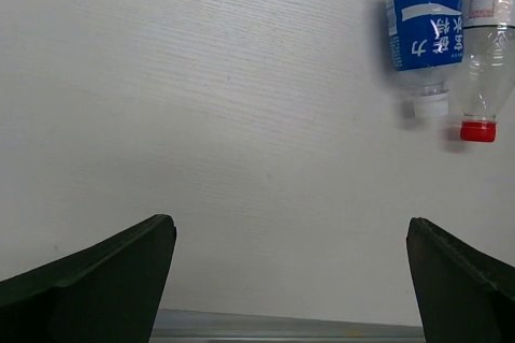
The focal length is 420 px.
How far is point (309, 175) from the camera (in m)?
0.395
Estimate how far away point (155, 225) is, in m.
0.135
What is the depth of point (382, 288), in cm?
43.2
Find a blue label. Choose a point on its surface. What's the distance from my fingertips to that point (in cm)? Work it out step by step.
Where the fingertips would meet: at (288, 225), depth ≈ 14.9 cm
Blue label: at (425, 8), depth ≈ 34.0 cm
Ahead = object depth − fingertip depth = 34.0 − 14.9 = 19.1 cm
Right of the fingertips ≈ 10.4 cm
Down from the fingertips ≈ -15.5 cm
Straight-line distance = √(ahead² + right² + down²) = √(19.1² + 10.4² + (-15.5)²) = 26.7 cm
